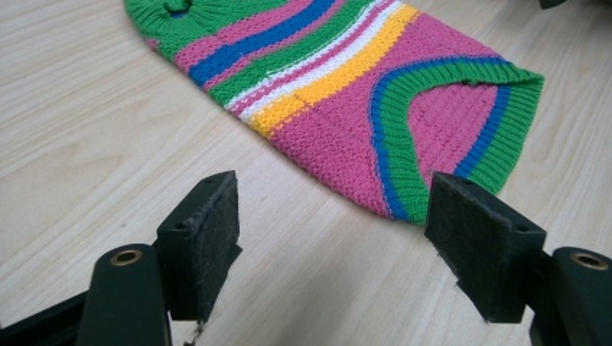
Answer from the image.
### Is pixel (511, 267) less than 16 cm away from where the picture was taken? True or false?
true

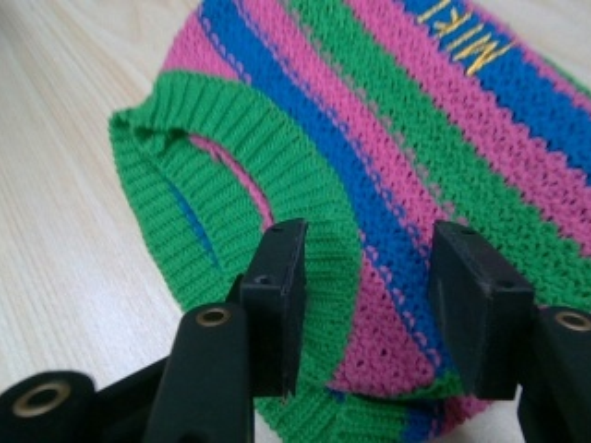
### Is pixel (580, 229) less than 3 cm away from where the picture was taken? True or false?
false

